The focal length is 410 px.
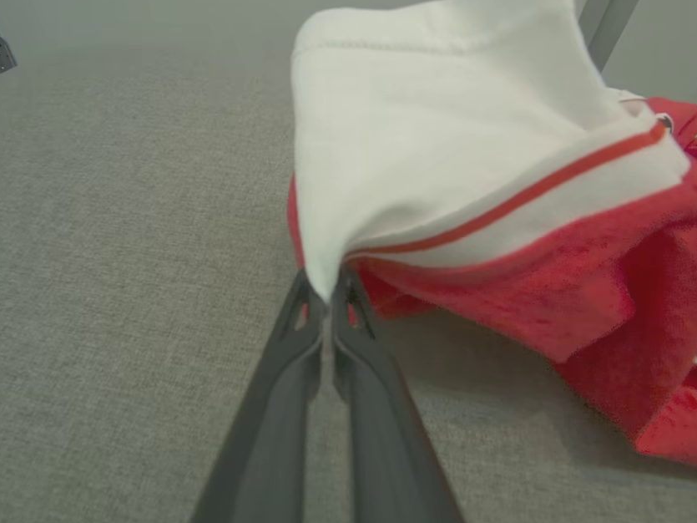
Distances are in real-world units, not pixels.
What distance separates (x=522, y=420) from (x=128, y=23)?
2.633 feet

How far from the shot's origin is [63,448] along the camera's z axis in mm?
126

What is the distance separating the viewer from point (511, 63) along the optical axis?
0.365ft

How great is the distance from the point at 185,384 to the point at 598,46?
74.1cm

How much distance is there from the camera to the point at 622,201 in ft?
0.32

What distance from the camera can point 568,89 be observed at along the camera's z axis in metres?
0.10

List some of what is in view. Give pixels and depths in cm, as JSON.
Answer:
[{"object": "sleeve", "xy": [433, 137], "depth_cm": 10.4}]

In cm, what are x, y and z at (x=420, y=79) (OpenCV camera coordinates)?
(2.0, -5.1, 11.4)

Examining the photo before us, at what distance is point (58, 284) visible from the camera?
16.4 centimetres

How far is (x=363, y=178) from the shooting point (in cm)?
9.9

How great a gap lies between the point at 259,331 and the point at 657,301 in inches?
4.99

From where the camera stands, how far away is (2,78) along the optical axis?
302 millimetres

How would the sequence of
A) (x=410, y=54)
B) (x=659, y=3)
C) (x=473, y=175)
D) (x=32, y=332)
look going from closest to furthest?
(x=473, y=175) → (x=410, y=54) → (x=32, y=332) → (x=659, y=3)

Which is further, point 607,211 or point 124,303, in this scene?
point 124,303

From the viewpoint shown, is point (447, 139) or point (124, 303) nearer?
point (447, 139)

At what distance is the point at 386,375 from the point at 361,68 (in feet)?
0.29

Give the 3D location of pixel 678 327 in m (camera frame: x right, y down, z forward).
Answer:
(0.085, 0.017, 0.110)

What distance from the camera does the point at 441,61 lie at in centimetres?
11.7
